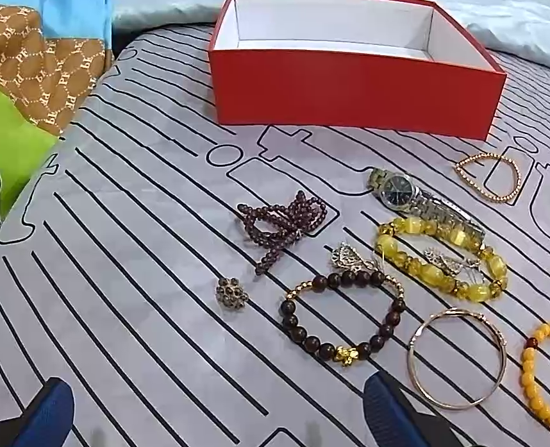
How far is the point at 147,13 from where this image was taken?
0.430 metres

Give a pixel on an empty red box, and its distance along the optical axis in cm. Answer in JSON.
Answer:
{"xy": [356, 91], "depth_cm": 27.7}

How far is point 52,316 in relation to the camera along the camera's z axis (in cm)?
19.1

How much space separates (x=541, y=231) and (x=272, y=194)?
197 mm

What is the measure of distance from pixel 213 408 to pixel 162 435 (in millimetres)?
27

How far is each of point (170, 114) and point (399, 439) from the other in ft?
0.966

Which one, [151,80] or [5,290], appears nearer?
[5,290]

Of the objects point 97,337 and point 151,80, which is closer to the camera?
point 97,337

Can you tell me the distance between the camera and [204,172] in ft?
0.873

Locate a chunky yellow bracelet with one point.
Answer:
[440,258]

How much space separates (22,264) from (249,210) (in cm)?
14.9

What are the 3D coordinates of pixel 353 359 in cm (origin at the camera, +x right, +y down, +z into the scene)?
(3.9, 6.4, 18.1)

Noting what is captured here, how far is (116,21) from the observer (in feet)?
1.415

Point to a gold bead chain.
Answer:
(491,177)

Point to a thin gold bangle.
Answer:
(457, 358)

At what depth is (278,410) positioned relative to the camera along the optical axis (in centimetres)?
16.6

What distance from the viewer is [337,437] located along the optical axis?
0.514 feet

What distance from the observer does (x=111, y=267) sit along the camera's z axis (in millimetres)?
214

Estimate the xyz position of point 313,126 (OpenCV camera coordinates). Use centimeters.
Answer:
(3.1, -7.6, 30.3)

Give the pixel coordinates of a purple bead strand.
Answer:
(283, 226)

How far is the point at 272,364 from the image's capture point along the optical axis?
0.595 feet

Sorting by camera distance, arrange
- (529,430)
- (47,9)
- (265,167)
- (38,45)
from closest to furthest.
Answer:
(529,430), (265,167), (38,45), (47,9)

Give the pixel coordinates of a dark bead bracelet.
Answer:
[340,317]
